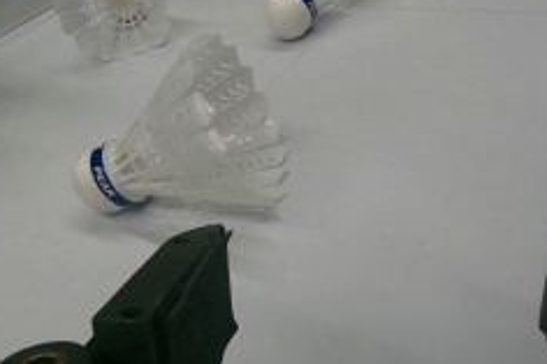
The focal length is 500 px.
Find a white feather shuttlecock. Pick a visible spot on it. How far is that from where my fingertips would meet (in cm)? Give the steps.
Where the fingertips would meet: at (386, 284), depth ~ 11.2 cm
White feather shuttlecock: at (198, 154), depth ~ 16.3 cm
Ahead = object depth - fingertip depth = 16.3 - 11.2 = 5.1 cm
Right of the fingertips ~ -5.7 cm
Down from the fingertips ~ -3.9 cm
Total distance = sqrt(ahead**2 + right**2 + down**2) = sqrt(5.1**2 + (-5.7)**2 + (-3.9)**2) = 8.6 cm
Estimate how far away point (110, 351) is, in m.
0.068
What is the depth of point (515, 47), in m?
0.248
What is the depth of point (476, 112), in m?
0.215
